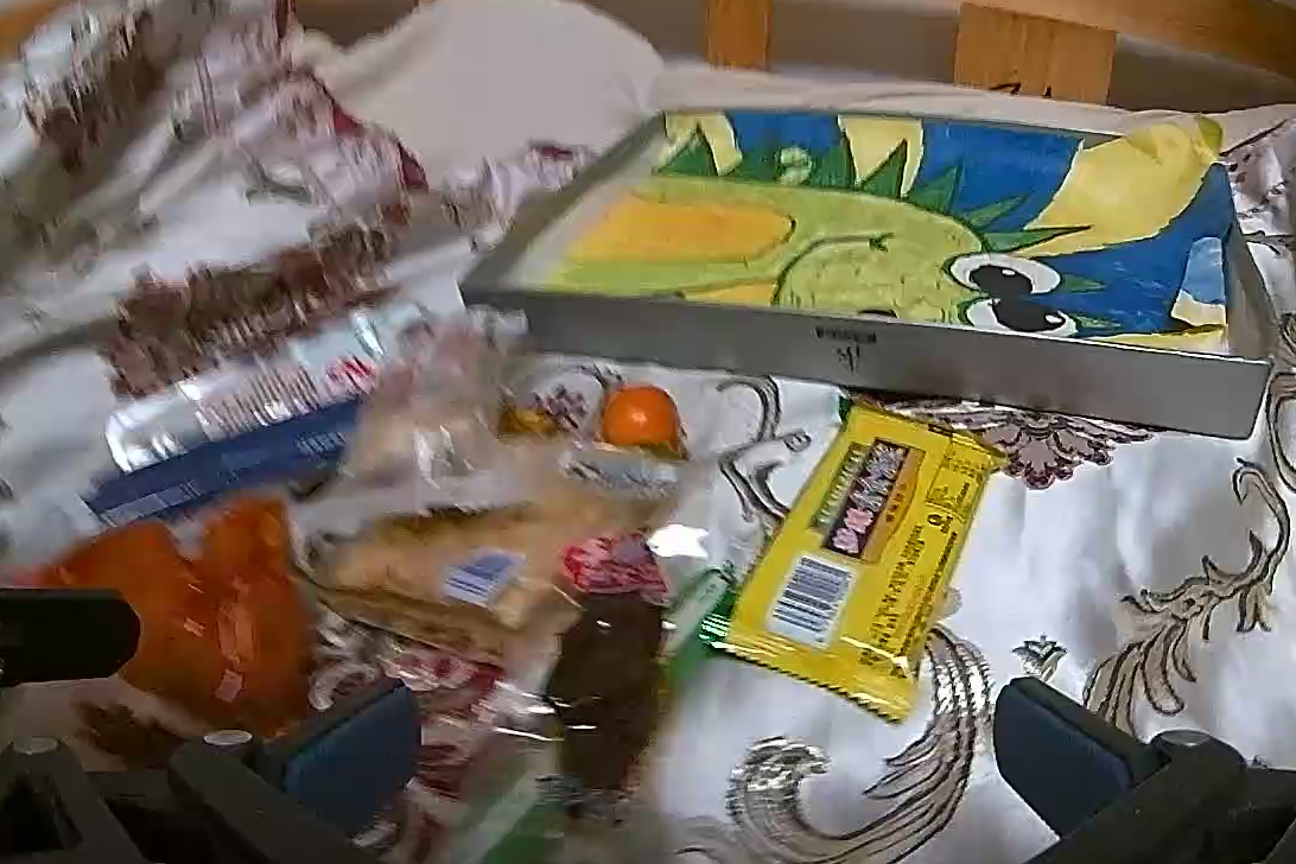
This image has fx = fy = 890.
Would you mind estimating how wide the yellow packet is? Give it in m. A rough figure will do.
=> about 0.05 meters
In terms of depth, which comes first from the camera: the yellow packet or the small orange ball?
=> the yellow packet
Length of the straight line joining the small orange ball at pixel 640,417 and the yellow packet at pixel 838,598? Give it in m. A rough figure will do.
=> about 0.11 meters
